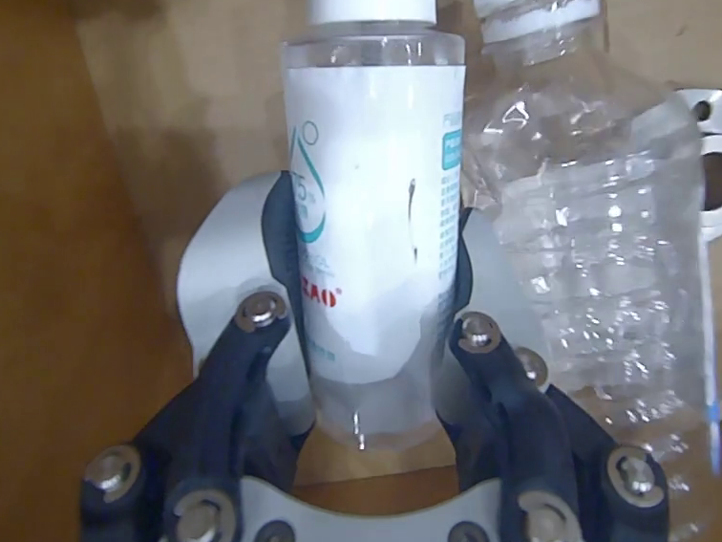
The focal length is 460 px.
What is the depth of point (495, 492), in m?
0.07
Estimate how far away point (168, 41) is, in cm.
15.3
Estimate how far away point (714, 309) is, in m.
0.17
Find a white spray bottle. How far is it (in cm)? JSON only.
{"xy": [372, 80], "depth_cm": 8.4}
